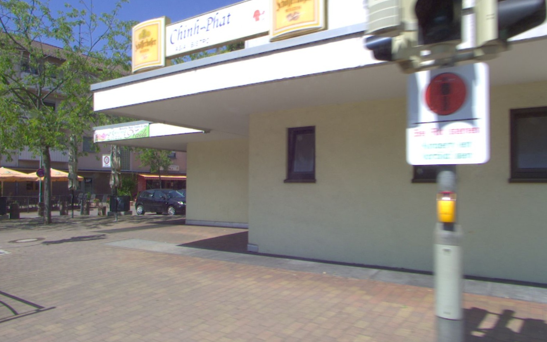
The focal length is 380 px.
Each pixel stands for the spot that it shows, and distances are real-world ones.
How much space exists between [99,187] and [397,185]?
115 ft

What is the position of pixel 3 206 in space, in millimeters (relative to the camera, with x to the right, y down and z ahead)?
(-10884, 1384, 15171)

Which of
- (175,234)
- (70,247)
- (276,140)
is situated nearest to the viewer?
(276,140)

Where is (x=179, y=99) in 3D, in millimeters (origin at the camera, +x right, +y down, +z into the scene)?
(-1532, -1127, 6189)

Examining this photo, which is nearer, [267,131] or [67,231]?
[267,131]

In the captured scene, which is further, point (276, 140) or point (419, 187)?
point (276, 140)

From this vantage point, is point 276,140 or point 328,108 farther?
point 276,140

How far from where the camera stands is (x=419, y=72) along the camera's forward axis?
2.54 m

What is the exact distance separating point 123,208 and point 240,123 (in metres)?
10.8

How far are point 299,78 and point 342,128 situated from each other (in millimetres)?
2107

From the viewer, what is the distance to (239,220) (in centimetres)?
1165

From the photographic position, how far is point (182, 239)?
359 inches

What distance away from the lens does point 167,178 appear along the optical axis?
3975cm

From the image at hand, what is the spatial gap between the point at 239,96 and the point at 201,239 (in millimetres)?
4286

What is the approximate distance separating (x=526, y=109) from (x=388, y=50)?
3.99 meters

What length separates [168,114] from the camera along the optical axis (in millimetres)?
7619

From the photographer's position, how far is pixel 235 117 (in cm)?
802

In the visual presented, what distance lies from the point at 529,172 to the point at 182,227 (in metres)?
9.21

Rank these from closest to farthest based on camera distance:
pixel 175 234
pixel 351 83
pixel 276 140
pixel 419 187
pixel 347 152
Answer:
pixel 351 83, pixel 419 187, pixel 347 152, pixel 276 140, pixel 175 234

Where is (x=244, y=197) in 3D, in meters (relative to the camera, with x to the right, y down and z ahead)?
(-0.91, 0.78, 11.61)

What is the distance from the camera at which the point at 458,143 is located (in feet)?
7.60

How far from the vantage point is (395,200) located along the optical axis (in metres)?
6.20

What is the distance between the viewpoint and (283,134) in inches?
288
